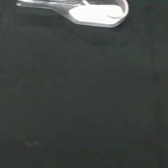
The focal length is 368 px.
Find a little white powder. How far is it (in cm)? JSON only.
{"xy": [91, 14], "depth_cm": 36.6}
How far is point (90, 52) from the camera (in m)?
0.339
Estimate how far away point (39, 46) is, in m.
0.346
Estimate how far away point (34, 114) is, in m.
0.310
